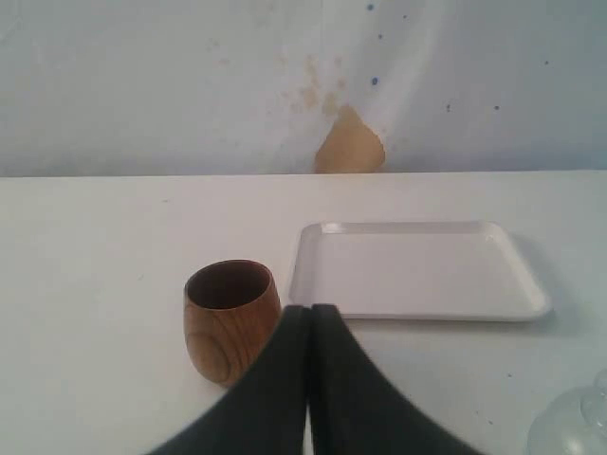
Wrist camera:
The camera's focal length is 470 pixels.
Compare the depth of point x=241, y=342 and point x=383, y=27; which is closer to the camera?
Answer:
Point x=241, y=342.
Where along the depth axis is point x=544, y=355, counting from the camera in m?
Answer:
0.372 m.
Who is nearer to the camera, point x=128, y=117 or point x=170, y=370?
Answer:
Point x=170, y=370.
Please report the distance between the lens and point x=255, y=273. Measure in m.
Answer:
0.374 m.
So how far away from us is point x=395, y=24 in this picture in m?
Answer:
0.671 m.
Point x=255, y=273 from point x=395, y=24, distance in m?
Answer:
0.464 m.
